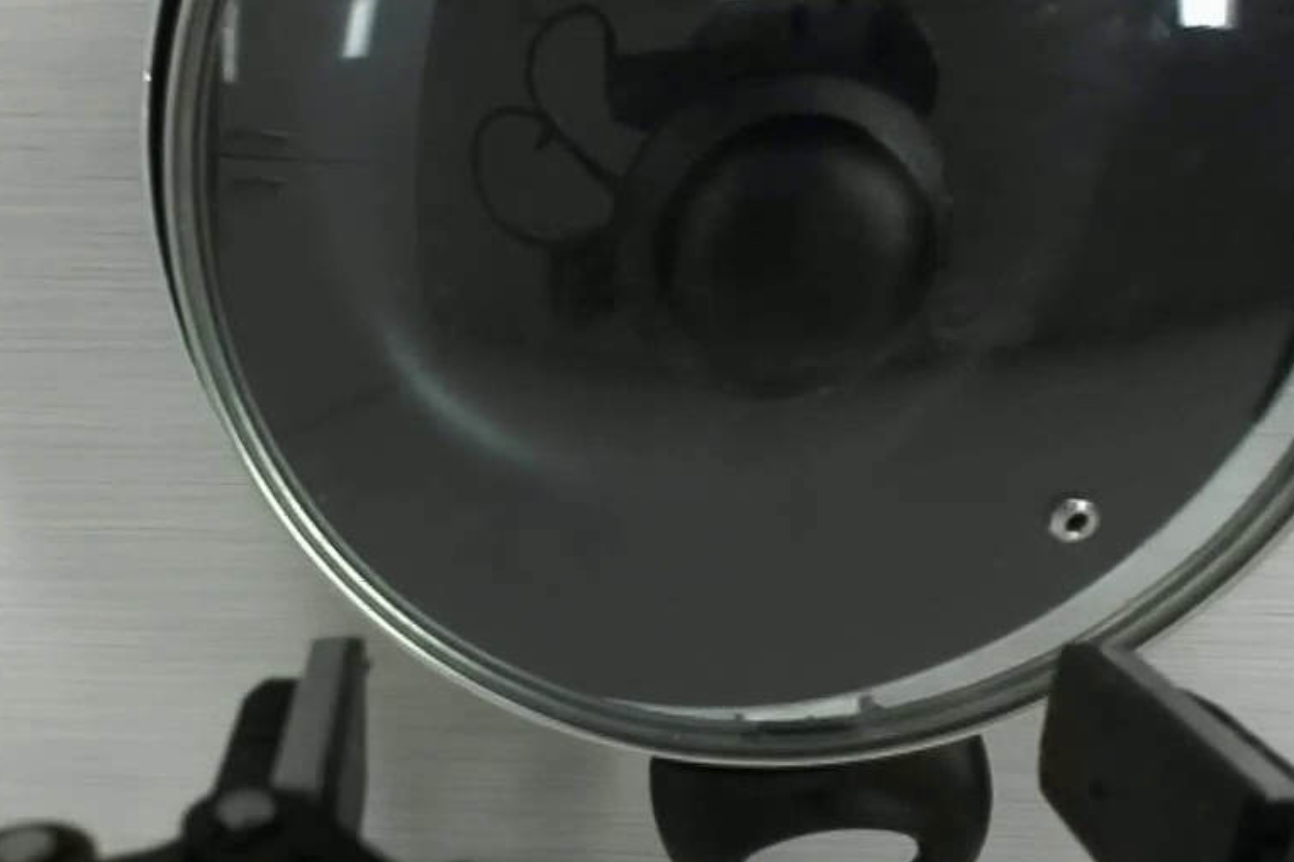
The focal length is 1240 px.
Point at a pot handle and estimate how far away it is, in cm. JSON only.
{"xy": [821, 796], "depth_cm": 33.3}
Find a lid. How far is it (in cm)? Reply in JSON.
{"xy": [736, 509], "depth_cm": 35.4}
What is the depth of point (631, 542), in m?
0.352
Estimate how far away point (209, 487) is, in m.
0.419
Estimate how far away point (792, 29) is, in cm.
32.9
